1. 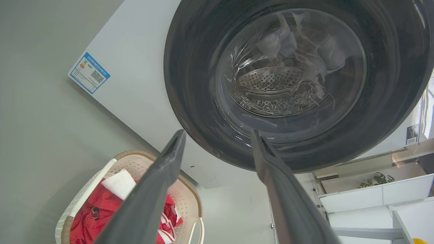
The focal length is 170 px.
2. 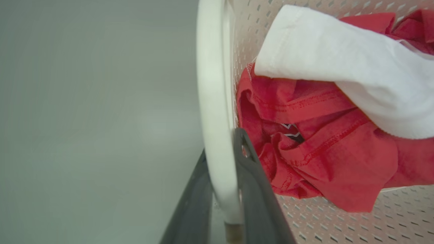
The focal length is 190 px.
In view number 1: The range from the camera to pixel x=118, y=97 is 42.9 centimetres.
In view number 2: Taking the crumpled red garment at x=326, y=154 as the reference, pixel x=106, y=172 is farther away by 13.4 centimetres.
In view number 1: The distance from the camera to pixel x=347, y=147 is 38.3 centimetres.
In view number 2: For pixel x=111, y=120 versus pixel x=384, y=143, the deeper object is pixel x=111, y=120.
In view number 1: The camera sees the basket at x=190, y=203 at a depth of 50.0 centimetres.
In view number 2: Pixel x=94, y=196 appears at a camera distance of 29.1 centimetres.
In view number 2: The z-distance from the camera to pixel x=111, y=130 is 30.7 centimetres.
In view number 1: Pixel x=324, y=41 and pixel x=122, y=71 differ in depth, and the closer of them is pixel x=324, y=41.
